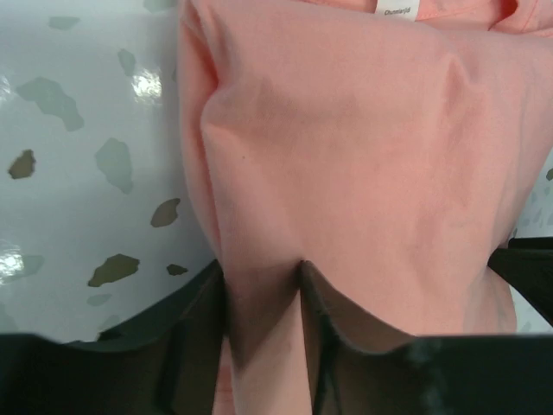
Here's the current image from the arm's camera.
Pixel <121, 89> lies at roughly 11 cm from the camera.
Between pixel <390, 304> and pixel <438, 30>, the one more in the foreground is pixel <438, 30>.
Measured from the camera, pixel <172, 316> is 8 cm away.
